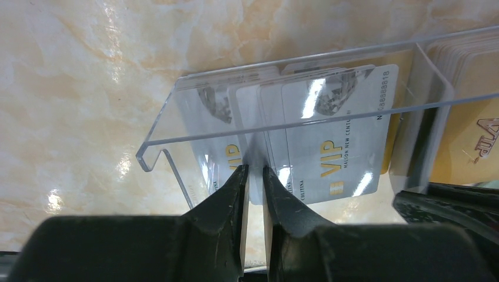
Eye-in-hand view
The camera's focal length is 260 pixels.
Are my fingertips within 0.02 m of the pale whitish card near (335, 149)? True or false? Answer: False.
